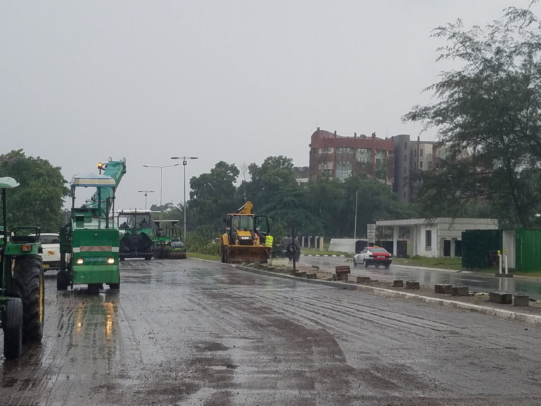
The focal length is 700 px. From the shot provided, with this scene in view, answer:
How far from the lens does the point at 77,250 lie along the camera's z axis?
18156 mm

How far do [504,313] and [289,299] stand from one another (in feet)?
17.0

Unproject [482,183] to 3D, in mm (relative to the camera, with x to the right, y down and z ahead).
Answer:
(12695, -1161, 42156)

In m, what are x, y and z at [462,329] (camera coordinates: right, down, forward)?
(3.25, 2.14, 11.91)

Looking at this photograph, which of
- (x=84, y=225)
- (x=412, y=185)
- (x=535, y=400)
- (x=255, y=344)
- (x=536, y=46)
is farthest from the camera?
(x=412, y=185)

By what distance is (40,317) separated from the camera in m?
10.3

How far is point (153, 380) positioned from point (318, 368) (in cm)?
196

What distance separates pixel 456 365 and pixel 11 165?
5440cm

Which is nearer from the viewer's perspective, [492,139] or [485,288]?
[485,288]

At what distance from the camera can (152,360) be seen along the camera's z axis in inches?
348

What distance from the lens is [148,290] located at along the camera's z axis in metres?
19.9

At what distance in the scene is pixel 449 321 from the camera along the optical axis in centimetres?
1303

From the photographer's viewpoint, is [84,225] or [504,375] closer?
[504,375]

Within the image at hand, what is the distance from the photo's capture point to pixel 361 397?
22.7 feet

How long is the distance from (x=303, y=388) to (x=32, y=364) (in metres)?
3.52

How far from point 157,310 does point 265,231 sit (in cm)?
3163

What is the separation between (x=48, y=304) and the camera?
15844 millimetres

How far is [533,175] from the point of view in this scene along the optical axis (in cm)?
3975

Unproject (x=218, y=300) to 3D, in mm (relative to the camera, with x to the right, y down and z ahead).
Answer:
(-1236, 2332, 16891)

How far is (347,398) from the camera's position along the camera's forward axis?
6871 mm

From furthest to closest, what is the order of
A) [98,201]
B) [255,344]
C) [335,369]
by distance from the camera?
[98,201] → [255,344] → [335,369]

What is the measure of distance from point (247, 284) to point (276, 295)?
4518mm

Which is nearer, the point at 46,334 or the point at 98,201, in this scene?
the point at 46,334
